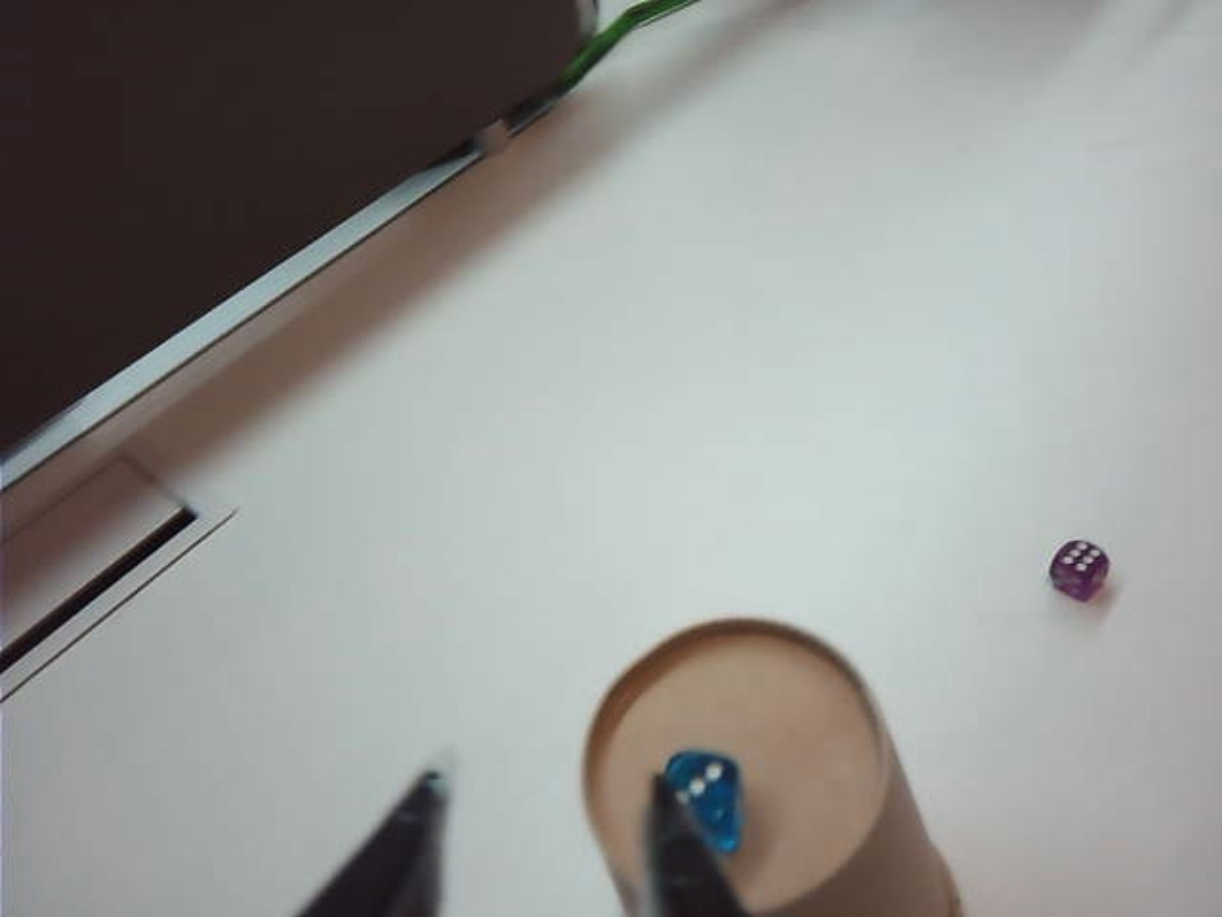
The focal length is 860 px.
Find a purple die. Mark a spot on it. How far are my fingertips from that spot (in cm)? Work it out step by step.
Where the fingertips would meet: pixel (542, 808), depth: about 9.5 cm
Purple die: pixel (1079, 564), depth: about 24.6 cm
Forward = object depth - fingertip depth = 24.6 - 9.5 = 15.1 cm
Right of the fingertips: about 13.7 cm
Down from the fingertips: about -0.9 cm
Straight-line distance = sqrt(forward^2 + right^2 + down^2) = sqrt(15.1^2 + 13.7^2 + (-0.9)^2) = 20.4 cm
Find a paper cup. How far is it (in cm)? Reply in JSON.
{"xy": [757, 692], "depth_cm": 15.3}
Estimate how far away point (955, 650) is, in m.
0.250
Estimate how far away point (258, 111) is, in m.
0.479
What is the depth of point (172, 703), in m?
0.316
